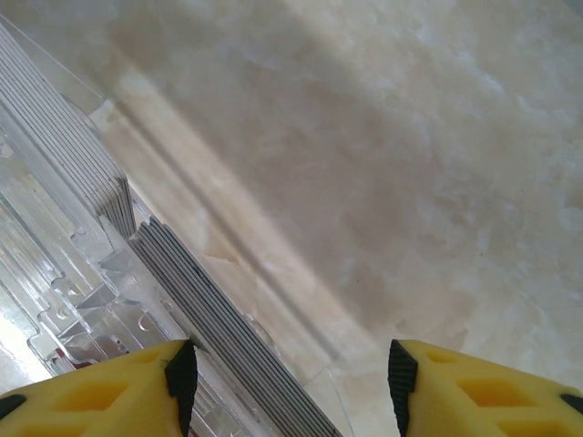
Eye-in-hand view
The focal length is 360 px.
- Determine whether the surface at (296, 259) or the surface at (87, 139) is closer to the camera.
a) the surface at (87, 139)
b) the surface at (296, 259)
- a) the surface at (87, 139)
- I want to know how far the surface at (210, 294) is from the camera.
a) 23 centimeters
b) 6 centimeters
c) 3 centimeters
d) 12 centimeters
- d) 12 centimeters
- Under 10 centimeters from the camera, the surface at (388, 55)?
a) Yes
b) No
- b) No
